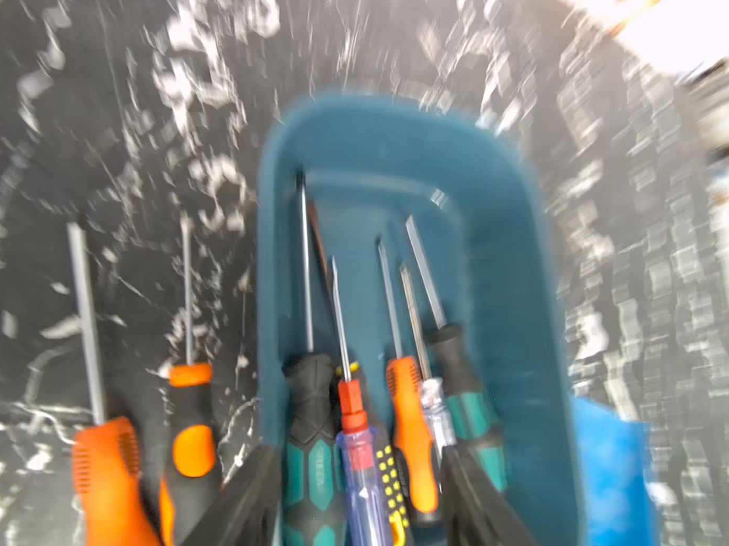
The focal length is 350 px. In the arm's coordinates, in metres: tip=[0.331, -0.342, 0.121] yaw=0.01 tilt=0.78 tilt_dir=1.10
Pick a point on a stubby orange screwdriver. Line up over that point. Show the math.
Stubby orange screwdriver: pixel (122, 544)
Spot straight below the gripper: (287, 410)
Offset right in the image ≈ -0.064 m
Offset up in the image ≈ -0.042 m
Image right, in the arm's axes = (cos(yaw), sin(yaw)) = (cos(0.01), sin(0.01)) = (1.000, 0.010)
Image up, in the arm's axes = (-sin(yaw), cos(yaw)) = (-0.010, 1.000)
Move = offset right × image right + offset up × image up = -0.064 × (1.000, 0.010) + (-0.042) × (-0.010, 1.000) = (-0.064, -0.043) m
Target = tip + move = (0.331, -0.342) + (-0.064, -0.043) = (0.267, -0.385) m
Length of the move = √((-0.064)² + (-0.043)²) = 0.077 m
Lined up before moving (within 0.02 m)? 0.077 ≥ 0.02, so no
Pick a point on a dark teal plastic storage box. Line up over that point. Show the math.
Dark teal plastic storage box: pixel (389, 161)
Spot straight below the gripper: (287, 410)
Offset right in the image ≈ 0.058 m
Offset up in the image ≈ 0.136 m
Image right, in the arm's axes = (cos(yaw), sin(yaw)) = (cos(0.01), sin(0.01)) = (1.000, 0.010)
Image up, in the arm's axes = (-sin(yaw), cos(yaw)) = (-0.010, 1.000)
Move = offset right × image right + offset up × image up = 0.058 × (1.000, 0.010) + 0.136 × (-0.010, 1.000) = (0.057, 0.137) m
Target = tip + move = (0.331, -0.342) + (0.057, 0.137) = (0.388, -0.205) m
Length of the move = √(0.057² + 0.137²) = 0.148 m
Lined up before moving (within 0.02 m)? 0.148 ≥ 0.02, so no
